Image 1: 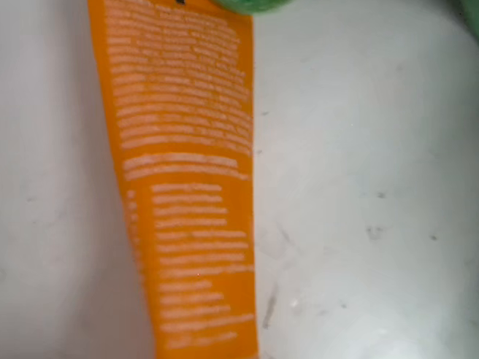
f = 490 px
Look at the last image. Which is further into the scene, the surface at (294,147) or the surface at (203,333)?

the surface at (294,147)

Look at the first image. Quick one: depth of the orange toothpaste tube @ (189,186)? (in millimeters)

105 millimetres

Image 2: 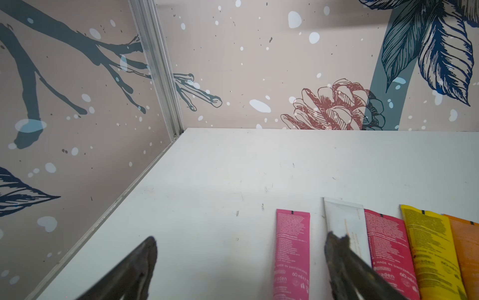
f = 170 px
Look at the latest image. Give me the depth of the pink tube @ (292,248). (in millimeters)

193 millimetres

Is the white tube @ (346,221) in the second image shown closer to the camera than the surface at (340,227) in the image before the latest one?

no

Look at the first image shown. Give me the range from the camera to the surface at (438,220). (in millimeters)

124 millimetres

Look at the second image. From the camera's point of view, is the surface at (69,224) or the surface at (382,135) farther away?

the surface at (382,135)

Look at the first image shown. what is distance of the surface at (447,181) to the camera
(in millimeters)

125 millimetres

